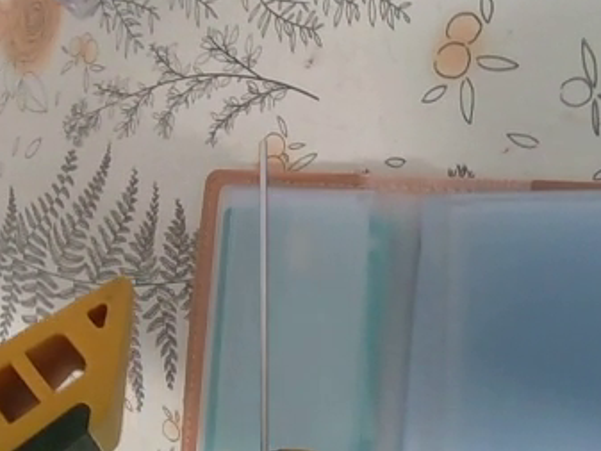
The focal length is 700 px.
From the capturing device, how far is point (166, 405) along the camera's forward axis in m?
0.230

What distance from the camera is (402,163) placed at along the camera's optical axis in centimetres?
18.3

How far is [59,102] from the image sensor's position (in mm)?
278

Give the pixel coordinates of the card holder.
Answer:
(528,400)

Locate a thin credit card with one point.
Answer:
(264, 291)

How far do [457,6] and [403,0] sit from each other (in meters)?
0.016

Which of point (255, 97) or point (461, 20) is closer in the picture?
point (461, 20)

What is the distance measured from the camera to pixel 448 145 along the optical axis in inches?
6.91

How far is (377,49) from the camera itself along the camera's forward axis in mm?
190

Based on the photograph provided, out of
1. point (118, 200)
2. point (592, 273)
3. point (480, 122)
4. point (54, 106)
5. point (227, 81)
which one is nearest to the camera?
point (592, 273)

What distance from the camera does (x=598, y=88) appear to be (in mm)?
156

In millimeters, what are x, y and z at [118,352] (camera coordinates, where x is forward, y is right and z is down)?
(149, -39, 27)

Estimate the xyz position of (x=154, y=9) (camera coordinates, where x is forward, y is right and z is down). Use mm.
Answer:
(246, -52, -76)

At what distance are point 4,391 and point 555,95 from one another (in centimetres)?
13.4

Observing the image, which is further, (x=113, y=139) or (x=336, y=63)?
(x=113, y=139)

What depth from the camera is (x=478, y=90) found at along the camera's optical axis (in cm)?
17.2

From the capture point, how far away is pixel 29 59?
0.293m

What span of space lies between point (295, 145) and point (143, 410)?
0.347ft

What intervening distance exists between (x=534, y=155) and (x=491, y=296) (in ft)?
0.112
